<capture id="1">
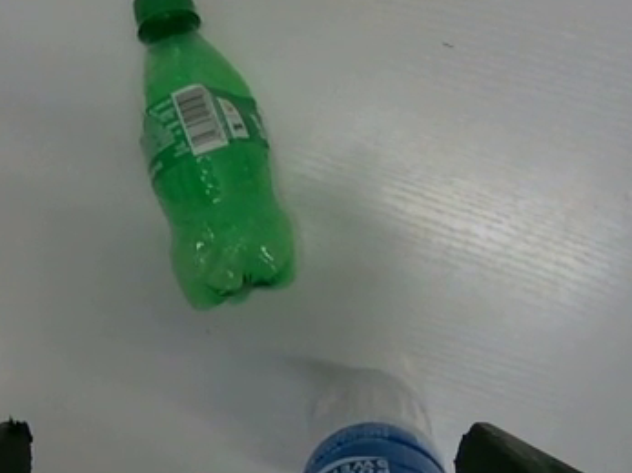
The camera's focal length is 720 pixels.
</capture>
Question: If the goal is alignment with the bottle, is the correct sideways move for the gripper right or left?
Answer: left

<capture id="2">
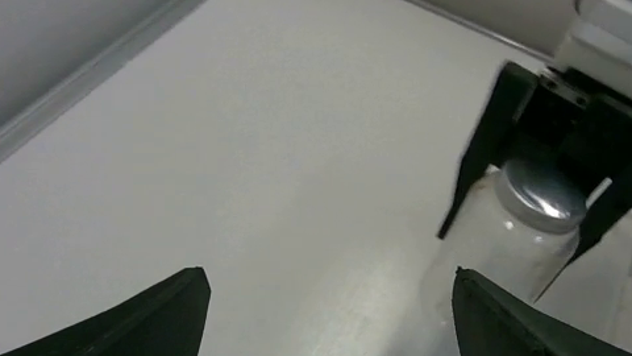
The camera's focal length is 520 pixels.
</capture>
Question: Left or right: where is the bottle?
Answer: right

